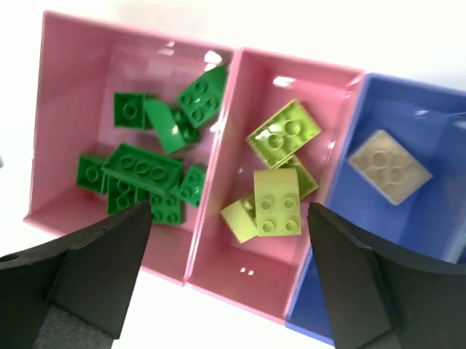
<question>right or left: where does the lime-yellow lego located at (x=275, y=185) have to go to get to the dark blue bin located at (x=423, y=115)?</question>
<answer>right</answer>
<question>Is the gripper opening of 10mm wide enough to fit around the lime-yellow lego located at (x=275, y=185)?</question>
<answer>nope</answer>
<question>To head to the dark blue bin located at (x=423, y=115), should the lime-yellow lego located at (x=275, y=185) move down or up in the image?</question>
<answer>up</answer>
